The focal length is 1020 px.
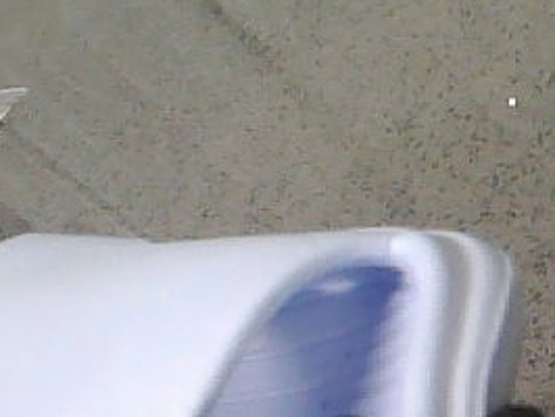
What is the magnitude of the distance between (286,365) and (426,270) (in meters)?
0.04

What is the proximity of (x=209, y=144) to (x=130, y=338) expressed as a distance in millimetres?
443

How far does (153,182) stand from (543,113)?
11.00 inches

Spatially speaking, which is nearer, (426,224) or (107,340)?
(107,340)

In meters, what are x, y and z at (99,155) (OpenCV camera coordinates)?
(-0.116, -0.035, 0.704)

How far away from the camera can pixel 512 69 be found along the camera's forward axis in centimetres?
44.7

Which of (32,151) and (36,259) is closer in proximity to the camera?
(36,259)

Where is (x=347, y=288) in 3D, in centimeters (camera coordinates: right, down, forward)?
(1.1, 1.2, 15.6)

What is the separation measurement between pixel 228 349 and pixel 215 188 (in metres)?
0.42

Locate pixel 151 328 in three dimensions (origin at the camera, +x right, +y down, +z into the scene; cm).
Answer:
(-1.9, 1.9, 16.3)

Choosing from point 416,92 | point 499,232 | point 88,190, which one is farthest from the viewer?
point 88,190

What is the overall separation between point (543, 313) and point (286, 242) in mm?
199

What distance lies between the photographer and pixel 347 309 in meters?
0.16

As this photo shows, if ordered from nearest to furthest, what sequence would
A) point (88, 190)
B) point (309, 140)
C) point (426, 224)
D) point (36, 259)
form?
point (36, 259), point (426, 224), point (309, 140), point (88, 190)

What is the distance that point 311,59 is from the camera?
1.920 ft

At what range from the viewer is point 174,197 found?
59.2 centimetres

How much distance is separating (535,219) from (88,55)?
550 mm

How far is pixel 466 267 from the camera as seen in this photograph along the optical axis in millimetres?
135

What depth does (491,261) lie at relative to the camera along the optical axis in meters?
0.14

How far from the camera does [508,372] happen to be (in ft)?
0.40

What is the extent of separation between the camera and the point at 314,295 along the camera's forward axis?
6.38 inches

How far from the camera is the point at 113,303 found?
0.17 meters

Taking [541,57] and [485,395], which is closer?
[485,395]
